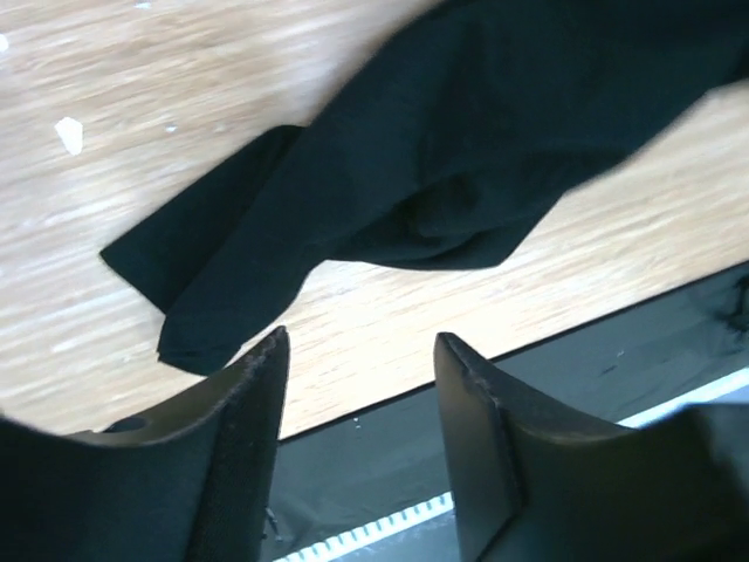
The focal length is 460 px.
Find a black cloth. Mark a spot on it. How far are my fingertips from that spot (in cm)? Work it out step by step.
Where the fingertips would meet: at (365, 340), depth: about 14.9 cm
Black cloth: at (493, 105), depth: about 25.4 cm
Forward = object depth - fingertip depth = 25.4 - 14.9 = 10.5 cm
Right of the fingertips: about 6.9 cm
Down from the fingertips: about -11.7 cm
Straight-line distance = sqrt(forward^2 + right^2 + down^2) = sqrt(10.5^2 + 6.9^2 + (-11.7)^2) = 17.2 cm
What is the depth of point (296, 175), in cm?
24.7
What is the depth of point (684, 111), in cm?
29.0
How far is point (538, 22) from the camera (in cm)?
24.8
